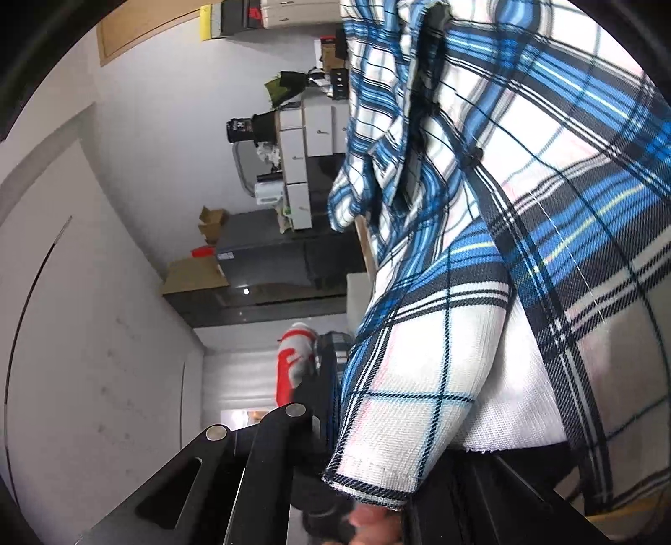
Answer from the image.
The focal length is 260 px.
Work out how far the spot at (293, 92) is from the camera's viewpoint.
4.6 feet

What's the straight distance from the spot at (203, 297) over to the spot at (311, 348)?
9.0 feet

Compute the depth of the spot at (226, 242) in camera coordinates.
7.5 feet

